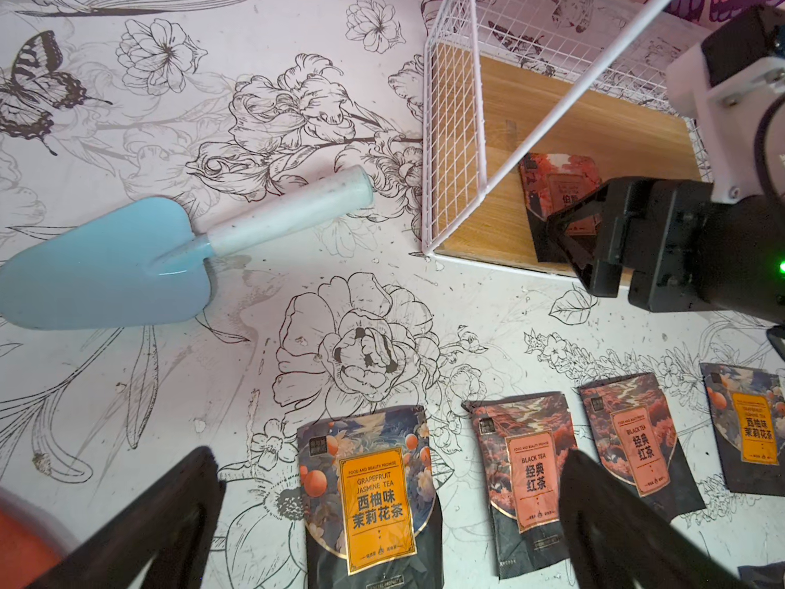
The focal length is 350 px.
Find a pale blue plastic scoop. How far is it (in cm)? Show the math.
Pixel: (120, 272)
Endpoints: (175, 202), (192, 316)
Apparent size = √((192 − 175)² + (316 − 202)²) = 115 px
True size ≈ 6.7 cm
Depth = focal length × true size / apparent size = 350 × 6.7 / 115 = 20.4 cm
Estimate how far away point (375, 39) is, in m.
0.306
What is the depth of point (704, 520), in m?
0.248
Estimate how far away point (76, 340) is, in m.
0.184
